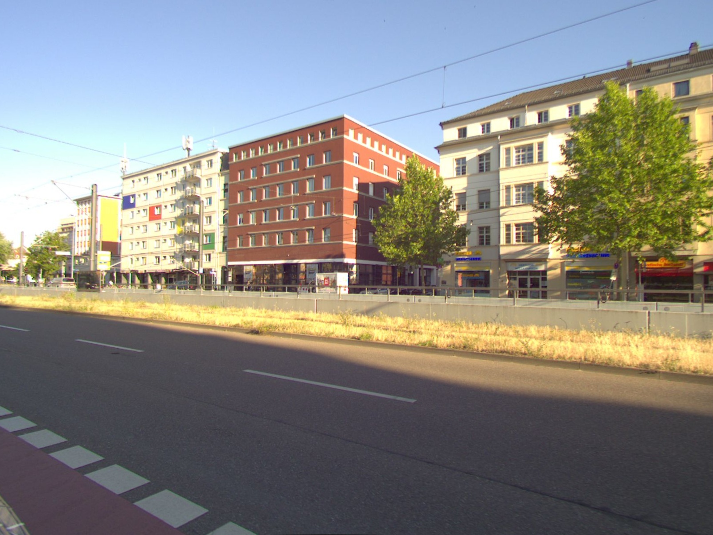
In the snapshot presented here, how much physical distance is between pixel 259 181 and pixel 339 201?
46.4 ft

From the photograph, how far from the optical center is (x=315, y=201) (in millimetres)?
54161

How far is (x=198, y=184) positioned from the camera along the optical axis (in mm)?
68922

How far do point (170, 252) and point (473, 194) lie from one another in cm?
5098

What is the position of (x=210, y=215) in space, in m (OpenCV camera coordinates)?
(-22.05, -7.58, 65.72)

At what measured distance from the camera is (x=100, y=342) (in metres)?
9.94

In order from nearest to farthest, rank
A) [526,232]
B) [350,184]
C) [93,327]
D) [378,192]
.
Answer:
[93,327]
[526,232]
[350,184]
[378,192]

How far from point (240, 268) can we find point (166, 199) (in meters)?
22.3

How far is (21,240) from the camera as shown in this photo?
53097mm

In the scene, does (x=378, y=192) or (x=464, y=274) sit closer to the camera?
(x=464, y=274)

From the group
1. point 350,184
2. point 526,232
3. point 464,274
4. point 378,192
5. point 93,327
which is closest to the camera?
point 93,327

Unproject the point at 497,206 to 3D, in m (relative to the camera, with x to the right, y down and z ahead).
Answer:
(12.99, -5.50, 41.85)

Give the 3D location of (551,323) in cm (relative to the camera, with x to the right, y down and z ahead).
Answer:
(501, 139, 1178)

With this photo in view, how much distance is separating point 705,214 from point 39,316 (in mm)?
34669

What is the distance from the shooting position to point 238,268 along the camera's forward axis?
62.3 m

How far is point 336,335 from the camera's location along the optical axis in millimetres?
10071

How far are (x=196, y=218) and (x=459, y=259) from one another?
43819 mm

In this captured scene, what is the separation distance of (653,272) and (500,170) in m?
14.3

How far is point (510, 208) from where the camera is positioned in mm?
40491

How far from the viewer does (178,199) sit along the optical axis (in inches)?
2792

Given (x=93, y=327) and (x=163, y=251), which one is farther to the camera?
(x=163, y=251)

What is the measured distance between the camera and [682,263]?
33534 mm
